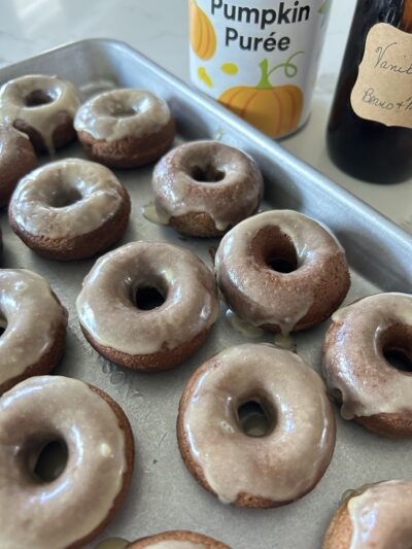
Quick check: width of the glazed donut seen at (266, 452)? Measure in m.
Approximately 0.078 m.
